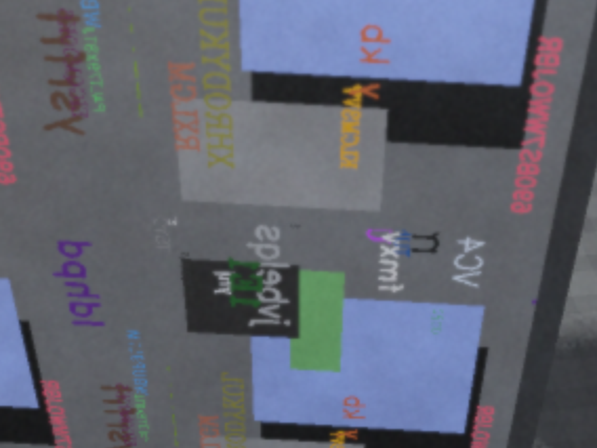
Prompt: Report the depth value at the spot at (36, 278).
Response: Maybe 0.334 m.

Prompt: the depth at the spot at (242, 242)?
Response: 0.316 m, roughly.

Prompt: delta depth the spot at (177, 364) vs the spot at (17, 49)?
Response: The spot at (177, 364) is 0.081 m farther back.

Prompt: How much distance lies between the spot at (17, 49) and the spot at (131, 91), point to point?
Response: Best guess: 0.031 m.

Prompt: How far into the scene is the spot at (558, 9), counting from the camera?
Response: About 0.253 m.

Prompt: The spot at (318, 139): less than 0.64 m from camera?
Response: yes

